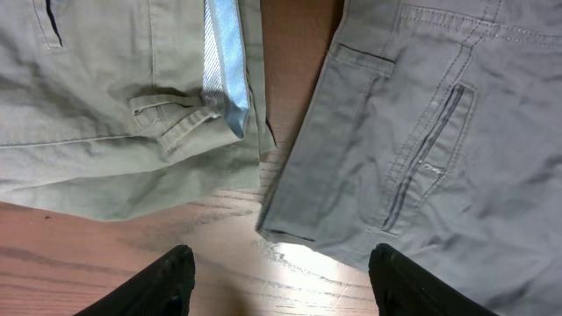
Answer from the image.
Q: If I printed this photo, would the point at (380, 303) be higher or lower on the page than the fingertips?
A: lower
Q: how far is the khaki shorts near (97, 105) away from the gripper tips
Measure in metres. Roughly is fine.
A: 0.18 metres
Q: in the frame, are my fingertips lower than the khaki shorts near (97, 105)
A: yes
